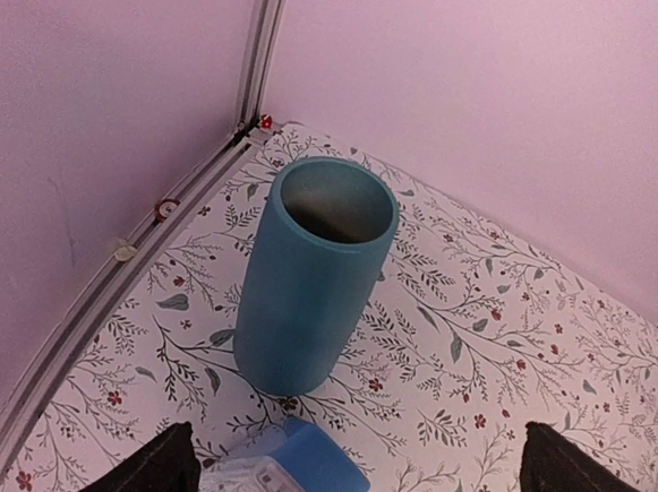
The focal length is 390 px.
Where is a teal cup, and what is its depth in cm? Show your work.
Position in the image: (330, 221)
Edge pixels: (251, 257), (368, 296)
Apparent size = √((368 − 251)² + (296 − 257)²) = 123 px
Real size ≈ 7.3 cm
Depth = focal length × real size / apparent size = 390 × 7.3 / 123 = 23.1 cm
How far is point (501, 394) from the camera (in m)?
0.41
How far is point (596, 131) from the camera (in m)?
0.43
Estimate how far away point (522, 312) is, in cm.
49.9
